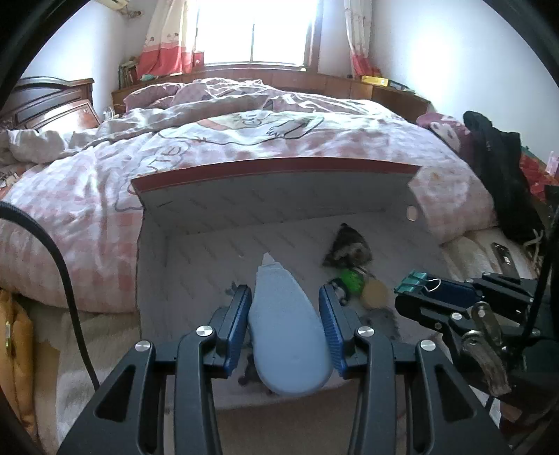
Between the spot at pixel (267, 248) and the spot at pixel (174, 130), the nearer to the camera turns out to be the spot at pixel (267, 248).
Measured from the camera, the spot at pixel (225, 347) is 2.8 inches away.
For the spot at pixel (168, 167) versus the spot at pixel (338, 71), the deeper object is the spot at pixel (338, 71).
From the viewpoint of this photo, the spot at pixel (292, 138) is 12.2 inches away.
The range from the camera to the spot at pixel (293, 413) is 5.2 inches.
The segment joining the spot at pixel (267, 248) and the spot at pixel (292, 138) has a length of 7.5 inches.
